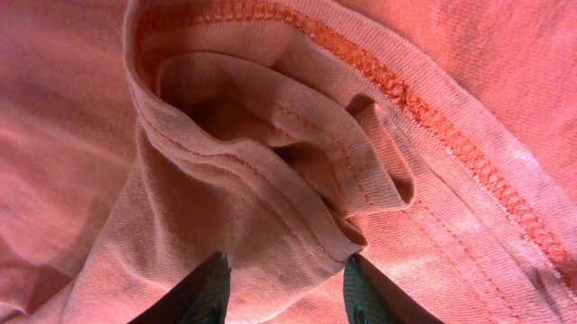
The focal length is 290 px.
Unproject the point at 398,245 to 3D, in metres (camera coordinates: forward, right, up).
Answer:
(0.103, 0.040, -0.030)

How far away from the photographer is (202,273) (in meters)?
0.076

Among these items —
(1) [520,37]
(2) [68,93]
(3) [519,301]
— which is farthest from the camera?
(2) [68,93]

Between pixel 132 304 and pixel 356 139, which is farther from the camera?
pixel 132 304

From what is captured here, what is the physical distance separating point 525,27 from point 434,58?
0.81 inches

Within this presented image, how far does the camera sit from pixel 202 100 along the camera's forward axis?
0.096 metres

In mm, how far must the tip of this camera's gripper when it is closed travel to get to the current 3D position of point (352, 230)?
25

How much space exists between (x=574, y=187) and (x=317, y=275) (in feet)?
0.253

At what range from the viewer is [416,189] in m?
0.093

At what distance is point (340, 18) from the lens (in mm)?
81

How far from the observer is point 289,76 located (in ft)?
0.294

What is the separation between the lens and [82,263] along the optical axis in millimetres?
169

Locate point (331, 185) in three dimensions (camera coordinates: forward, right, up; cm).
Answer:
(9.3, 1.4, -0.8)

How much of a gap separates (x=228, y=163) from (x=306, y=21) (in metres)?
0.048

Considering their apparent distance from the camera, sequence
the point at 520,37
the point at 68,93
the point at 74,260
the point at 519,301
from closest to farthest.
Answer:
the point at 520,37 < the point at 519,301 < the point at 68,93 < the point at 74,260

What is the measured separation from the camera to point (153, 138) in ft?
0.286

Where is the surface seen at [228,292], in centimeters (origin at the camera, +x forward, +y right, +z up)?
(9.8, -1.9, -4.4)

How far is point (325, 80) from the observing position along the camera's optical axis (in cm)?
8.8

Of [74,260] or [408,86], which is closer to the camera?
[408,86]

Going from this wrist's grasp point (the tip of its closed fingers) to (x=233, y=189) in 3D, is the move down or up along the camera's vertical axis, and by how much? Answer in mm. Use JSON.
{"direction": "up", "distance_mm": 25}

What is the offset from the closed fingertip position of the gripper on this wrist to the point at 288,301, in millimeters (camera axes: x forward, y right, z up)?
(10, 1, -16)

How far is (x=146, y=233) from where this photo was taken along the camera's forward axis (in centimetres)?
11.1

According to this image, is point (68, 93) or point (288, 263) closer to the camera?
point (288, 263)

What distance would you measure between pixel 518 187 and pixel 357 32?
0.065 metres

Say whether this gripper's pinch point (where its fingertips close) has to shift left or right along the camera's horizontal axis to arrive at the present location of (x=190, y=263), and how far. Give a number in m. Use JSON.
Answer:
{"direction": "left", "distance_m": 0.034}

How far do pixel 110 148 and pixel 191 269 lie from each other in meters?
0.067

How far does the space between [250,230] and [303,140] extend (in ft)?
0.124
